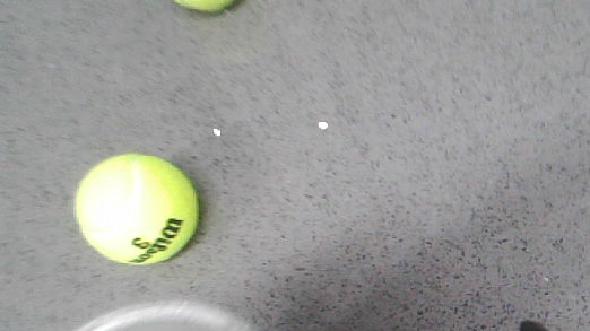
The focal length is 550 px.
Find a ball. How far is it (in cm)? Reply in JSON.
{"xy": [137, 208], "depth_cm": 31.5}
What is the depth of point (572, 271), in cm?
33.6
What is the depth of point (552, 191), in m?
0.351
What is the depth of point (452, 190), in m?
0.359
